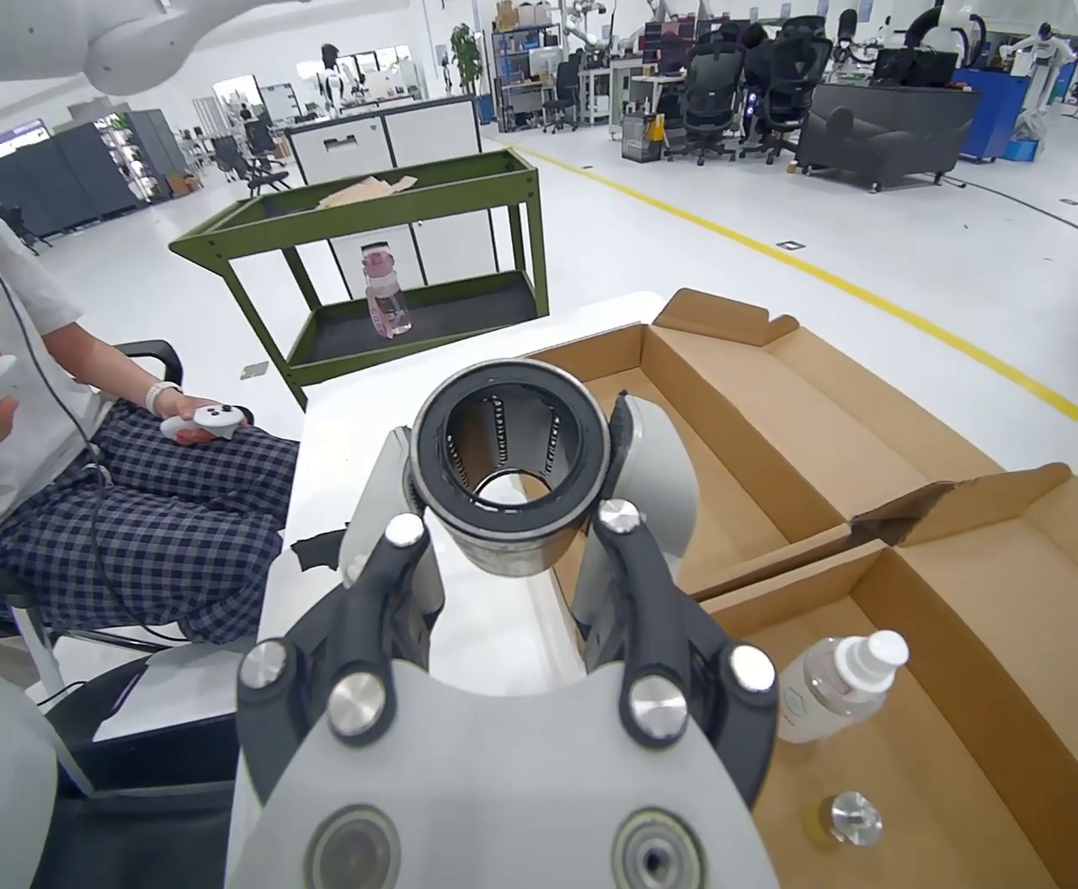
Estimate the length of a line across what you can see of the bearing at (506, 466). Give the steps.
Physical size ≈ 5.2 cm
Edges: (439, 519), (593, 398)
Size in pixels = √((593 - 439)² + (519 - 398)²) = 196 px
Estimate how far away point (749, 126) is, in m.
3.385
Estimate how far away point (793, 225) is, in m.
2.301
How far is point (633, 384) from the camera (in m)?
0.511
